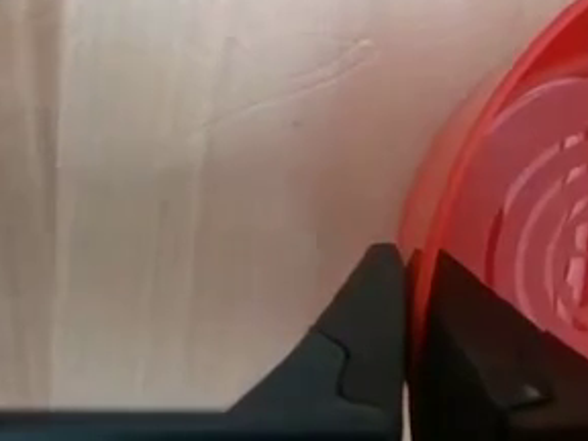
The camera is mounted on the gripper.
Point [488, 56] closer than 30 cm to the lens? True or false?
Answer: True.
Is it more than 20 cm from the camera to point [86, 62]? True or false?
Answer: False.
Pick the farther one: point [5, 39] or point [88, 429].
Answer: Point [5, 39].
